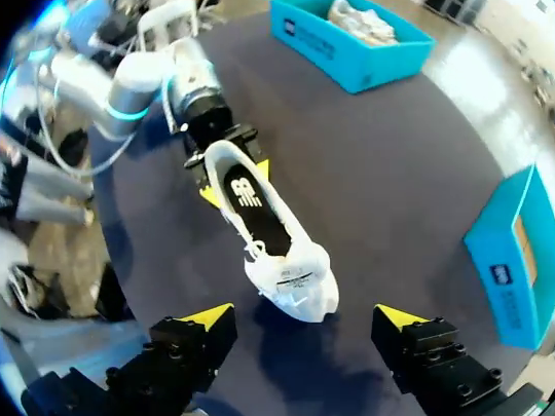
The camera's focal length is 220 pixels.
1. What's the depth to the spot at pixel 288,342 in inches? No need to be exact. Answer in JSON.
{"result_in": 12}
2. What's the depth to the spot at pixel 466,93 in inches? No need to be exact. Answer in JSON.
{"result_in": 18}
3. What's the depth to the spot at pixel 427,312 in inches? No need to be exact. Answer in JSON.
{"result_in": 12}
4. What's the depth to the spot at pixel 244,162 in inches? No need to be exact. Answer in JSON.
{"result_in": 12}
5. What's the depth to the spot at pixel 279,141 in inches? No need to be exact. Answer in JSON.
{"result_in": 16}
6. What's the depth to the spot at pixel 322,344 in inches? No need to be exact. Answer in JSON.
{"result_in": 12}
